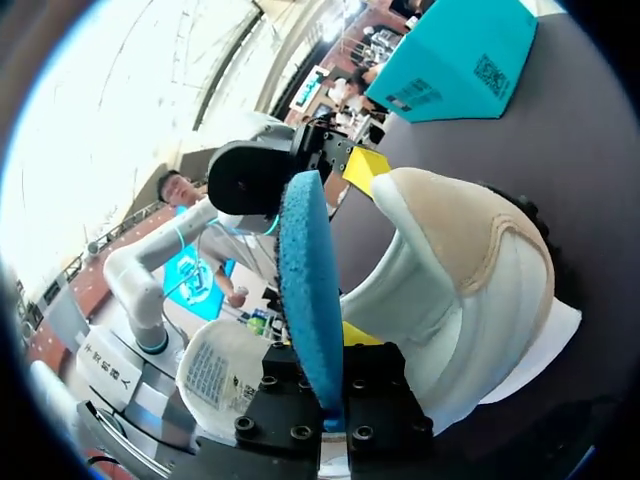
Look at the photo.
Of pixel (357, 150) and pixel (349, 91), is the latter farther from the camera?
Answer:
Yes
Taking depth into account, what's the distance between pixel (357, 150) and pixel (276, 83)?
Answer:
714.1 centimeters
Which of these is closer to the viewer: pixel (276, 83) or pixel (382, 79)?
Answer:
Pixel (382, 79)
